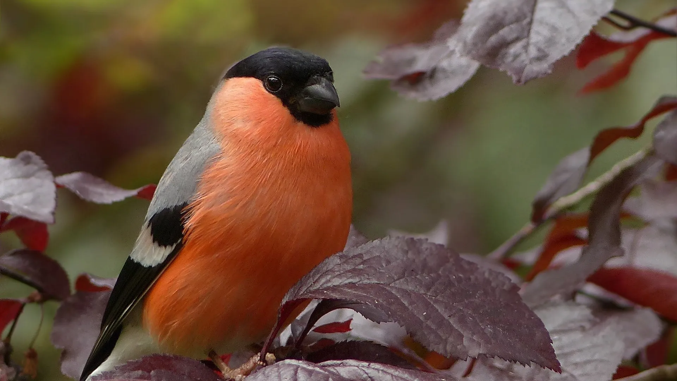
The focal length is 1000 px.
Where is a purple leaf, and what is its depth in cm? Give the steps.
Location: (432, 299)
Edges: (319, 264), (548, 337)
Size in pixels = sqrt((548 - 319)**2 + (337 - 264)**2) = 240 px
Physical size ~ 6.7 cm
Depth = focal length * physical size / size in pixels = 1000 * 6.7 / 240 = 27.9 cm
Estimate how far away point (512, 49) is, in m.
0.310
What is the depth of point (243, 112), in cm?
37.8
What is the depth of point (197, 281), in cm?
34.5
